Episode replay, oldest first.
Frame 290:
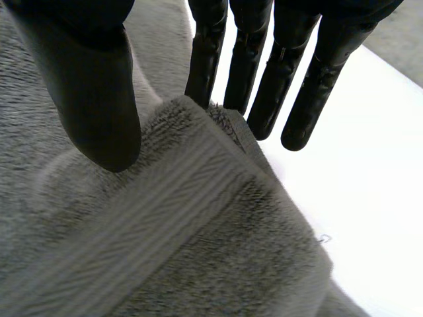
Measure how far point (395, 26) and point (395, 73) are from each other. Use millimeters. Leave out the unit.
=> 98
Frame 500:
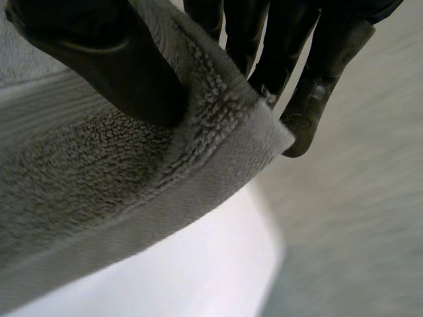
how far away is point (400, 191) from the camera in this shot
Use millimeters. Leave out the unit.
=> 490
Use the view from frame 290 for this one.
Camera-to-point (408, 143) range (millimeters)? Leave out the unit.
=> 422
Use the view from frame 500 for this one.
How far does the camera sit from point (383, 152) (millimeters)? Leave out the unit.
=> 487
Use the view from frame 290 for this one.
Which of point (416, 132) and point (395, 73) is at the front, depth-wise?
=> point (416, 132)
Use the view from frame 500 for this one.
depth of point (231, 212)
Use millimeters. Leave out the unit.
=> 542
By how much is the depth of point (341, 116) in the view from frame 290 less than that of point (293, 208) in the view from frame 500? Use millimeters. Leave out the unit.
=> 188
